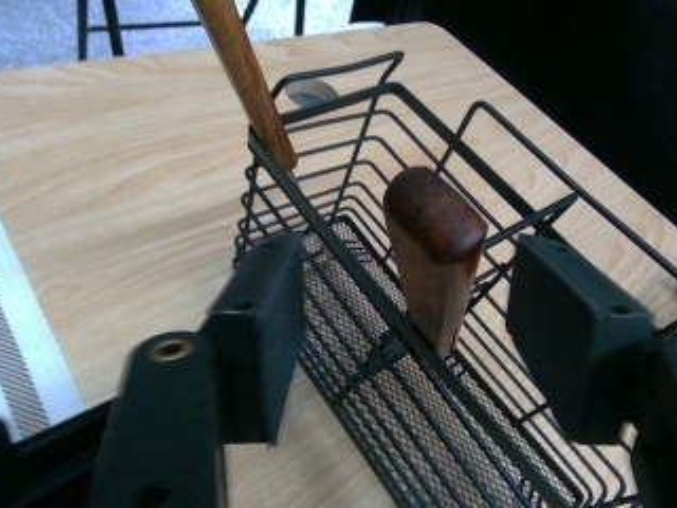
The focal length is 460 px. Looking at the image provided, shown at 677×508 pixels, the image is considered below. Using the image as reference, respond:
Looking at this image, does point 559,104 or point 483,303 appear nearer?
point 483,303

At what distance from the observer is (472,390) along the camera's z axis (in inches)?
10.54

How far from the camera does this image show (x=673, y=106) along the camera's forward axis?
1013mm

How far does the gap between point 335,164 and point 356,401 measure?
18.9 cm

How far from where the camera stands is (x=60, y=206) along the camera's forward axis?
11.04 inches

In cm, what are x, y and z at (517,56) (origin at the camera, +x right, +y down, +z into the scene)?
(53.3, -59.0, 133.2)

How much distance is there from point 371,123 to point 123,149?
19.9cm

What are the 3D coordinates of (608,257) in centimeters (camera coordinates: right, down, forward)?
(23.0, 0.3, 37.6)

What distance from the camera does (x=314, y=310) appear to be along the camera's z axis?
0.912ft

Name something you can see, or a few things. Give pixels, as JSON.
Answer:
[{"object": "wire basket", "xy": [477, 356]}, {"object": "wooden handle", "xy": [432, 248]}]

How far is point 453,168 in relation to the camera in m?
0.398

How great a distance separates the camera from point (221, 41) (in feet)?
0.454

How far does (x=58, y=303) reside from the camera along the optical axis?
245 mm

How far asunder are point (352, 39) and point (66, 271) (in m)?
0.368

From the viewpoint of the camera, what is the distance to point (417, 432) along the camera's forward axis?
0.245 m

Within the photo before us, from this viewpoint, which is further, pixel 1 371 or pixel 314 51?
pixel 314 51

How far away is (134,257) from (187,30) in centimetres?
133.9

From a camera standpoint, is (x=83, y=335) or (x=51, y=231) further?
(x=51, y=231)
